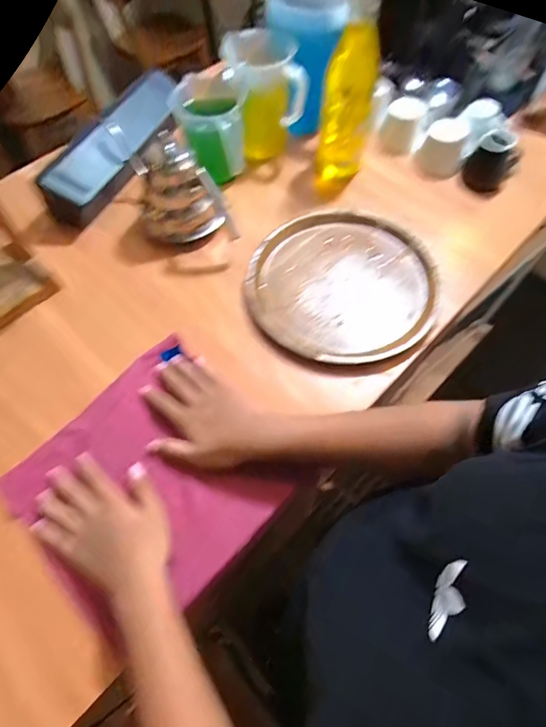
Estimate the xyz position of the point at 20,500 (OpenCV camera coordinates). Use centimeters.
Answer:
(-30.7, 16.7, 49.8)

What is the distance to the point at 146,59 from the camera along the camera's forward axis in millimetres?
2043

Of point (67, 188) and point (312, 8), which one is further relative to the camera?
point (312, 8)

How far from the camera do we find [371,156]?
29.94 inches

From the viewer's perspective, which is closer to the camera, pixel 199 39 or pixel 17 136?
pixel 199 39

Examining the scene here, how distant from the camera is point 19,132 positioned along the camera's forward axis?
7.271 feet

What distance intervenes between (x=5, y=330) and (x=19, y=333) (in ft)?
0.10

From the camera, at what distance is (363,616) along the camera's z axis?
0.30 meters

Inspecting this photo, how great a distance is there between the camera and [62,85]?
6.955 feet

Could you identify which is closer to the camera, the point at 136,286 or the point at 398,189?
the point at 136,286

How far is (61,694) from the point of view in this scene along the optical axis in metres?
0.42

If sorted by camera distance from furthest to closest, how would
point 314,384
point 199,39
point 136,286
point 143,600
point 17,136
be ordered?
point 17,136 > point 199,39 > point 136,286 > point 314,384 > point 143,600

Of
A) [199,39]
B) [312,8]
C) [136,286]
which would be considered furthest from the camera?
[199,39]

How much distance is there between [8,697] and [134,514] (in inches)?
8.32

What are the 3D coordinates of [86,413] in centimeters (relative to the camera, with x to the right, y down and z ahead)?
(-25.1, 6.8, 55.1)

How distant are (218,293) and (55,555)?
40.8 cm

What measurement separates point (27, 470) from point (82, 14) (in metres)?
2.49

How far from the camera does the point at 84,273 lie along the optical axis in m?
0.67

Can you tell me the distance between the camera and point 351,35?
0.59 meters

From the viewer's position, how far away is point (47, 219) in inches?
27.70

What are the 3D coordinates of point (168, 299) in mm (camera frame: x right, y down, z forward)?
(-167, -102, 651)

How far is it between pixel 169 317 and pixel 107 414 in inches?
6.95

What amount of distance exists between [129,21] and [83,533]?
7.689ft
